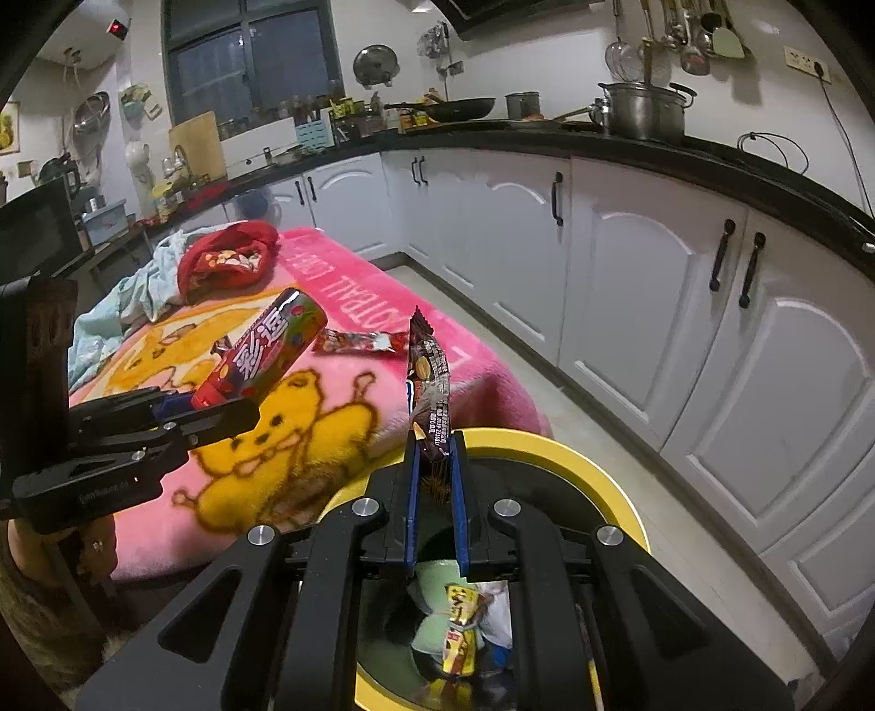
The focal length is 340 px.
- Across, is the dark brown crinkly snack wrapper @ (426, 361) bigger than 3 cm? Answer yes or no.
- No.
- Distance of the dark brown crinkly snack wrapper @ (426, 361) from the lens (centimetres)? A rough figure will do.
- Maybe 14 cm.
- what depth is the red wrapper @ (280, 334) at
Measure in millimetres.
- About 169 mm.
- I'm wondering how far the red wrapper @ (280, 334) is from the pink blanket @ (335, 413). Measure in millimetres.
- Straight line: 129 mm.
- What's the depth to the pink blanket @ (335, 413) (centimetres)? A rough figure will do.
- Roughly 28 cm.
